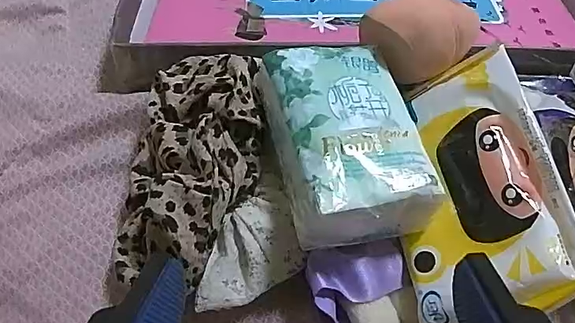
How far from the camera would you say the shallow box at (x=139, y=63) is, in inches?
9.1in
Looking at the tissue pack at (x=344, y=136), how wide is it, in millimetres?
53mm
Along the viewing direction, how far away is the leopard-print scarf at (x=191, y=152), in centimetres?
17.7cm
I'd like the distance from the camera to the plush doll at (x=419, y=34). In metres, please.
0.195m
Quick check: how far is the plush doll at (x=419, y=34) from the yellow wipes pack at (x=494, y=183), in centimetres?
6.8cm
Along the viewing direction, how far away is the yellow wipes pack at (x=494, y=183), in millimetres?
177mm
